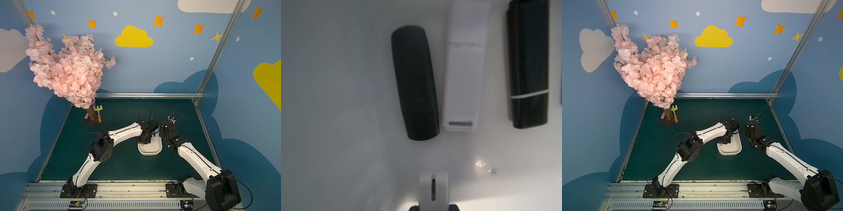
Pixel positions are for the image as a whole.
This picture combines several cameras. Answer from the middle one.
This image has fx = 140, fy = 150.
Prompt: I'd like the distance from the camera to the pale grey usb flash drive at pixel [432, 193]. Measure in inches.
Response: 3.2 in

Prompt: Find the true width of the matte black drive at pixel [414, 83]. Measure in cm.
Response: 1.9 cm

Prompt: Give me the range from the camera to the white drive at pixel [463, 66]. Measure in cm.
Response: 7.2 cm

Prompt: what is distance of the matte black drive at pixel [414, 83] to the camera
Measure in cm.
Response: 7.2 cm

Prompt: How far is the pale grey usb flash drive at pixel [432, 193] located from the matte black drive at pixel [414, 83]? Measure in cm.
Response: 5.7 cm

